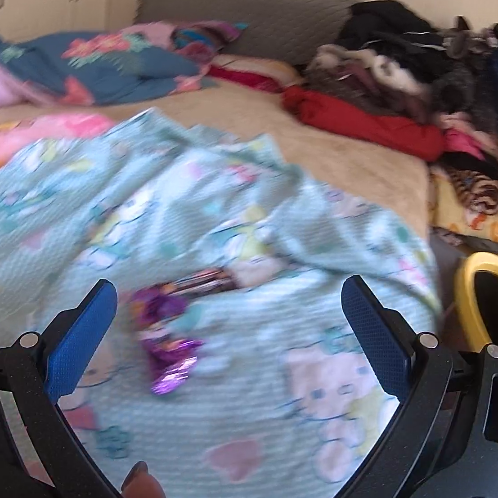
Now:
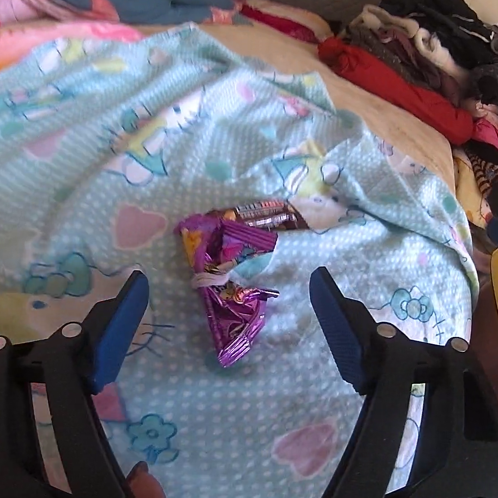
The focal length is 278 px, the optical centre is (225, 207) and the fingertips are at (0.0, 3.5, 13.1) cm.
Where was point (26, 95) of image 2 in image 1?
[17, 196]
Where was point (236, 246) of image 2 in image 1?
[171, 310]
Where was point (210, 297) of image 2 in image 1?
[149, 346]
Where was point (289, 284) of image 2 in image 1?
[220, 334]
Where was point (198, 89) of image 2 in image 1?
[148, 180]
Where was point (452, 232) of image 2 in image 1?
[401, 262]
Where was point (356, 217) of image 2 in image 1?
[292, 269]
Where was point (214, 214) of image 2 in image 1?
[157, 287]
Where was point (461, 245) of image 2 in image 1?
[412, 272]
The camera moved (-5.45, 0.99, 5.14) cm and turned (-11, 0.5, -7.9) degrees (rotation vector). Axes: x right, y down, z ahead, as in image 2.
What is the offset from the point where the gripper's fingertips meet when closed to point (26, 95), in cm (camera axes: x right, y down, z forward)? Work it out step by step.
Same point in image 1: (17, 196)
Lens distortion: too large to triangulate
Depth by eye ≈ 19.3 cm
Right of the camera ≈ -18.4 cm
Down from the camera ≈ -10.5 cm
From the fingertips = (right, down, depth) - fingertips = (-18.4, -10.5, 19.3) - (0.0, 3.5, 13.1) = (-18.4, -14.0, 6.2) cm
Between the fingers? no
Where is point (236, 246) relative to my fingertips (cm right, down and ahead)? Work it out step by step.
Same point in image 1: (171, 310)
Lens distortion: too large to triangulate
Depth by eye ≈ 14.1 cm
Right of the camera = (x - centre x) × depth / focal length = (236 - 225) × 14.1 / 278 = 0.6 cm
Down from the camera = (y - centre y) × depth / focal length = (246 - 207) × 14.1 / 278 = 2.0 cm
From the fingertips = (right, down, depth) - fingertips = (0.6, 2.0, 14.1) - (0.0, 3.5, 13.1) = (0.6, -1.5, 1.0) cm
Between the fingers? maybe
